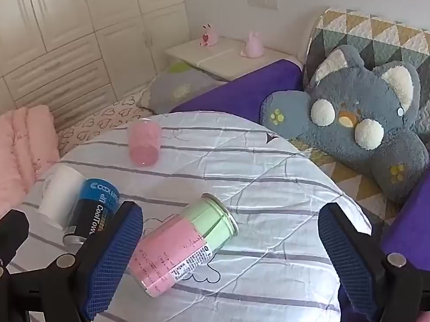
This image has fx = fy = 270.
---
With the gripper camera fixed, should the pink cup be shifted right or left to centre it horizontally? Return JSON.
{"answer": "right"}
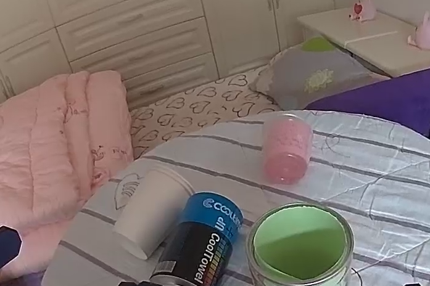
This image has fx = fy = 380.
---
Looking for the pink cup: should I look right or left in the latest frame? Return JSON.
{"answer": "right"}
